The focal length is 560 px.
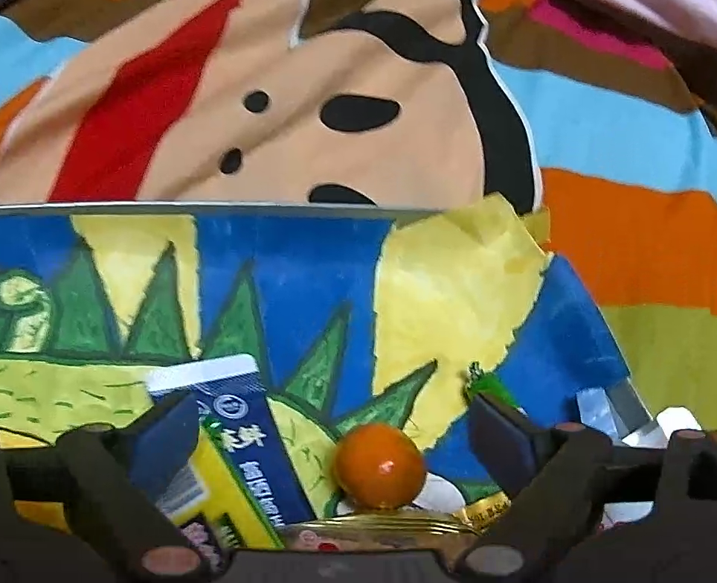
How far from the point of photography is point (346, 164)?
0.954 feet

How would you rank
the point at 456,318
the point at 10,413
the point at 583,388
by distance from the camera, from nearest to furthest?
the point at 10,413 → the point at 583,388 → the point at 456,318

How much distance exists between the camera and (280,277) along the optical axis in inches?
9.86

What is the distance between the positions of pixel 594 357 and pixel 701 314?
0.112 metres

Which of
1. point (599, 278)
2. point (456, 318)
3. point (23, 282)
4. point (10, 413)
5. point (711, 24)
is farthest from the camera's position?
point (711, 24)

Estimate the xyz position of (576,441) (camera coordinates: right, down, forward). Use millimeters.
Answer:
(42, 29, 97)

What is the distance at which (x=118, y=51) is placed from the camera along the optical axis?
263 millimetres

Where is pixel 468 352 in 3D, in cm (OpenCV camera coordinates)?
(5.3, 3.0, 26.3)

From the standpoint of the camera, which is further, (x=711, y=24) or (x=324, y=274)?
(x=711, y=24)

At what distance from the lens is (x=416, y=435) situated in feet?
0.744

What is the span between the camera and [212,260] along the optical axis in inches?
9.40

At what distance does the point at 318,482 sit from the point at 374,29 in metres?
0.267

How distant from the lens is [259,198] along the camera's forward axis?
270mm

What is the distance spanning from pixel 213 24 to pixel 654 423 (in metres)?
0.316

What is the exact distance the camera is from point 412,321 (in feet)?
0.871

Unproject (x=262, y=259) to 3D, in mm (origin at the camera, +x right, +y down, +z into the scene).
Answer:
(-43, -14, 248)

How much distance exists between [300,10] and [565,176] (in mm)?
200

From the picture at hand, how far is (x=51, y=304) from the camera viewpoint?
20.3cm

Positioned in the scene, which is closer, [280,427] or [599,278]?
[280,427]

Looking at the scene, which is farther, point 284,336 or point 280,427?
point 284,336

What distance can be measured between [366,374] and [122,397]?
10.4 cm

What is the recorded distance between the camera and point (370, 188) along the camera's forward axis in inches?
11.41

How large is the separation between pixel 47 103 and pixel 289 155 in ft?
0.434
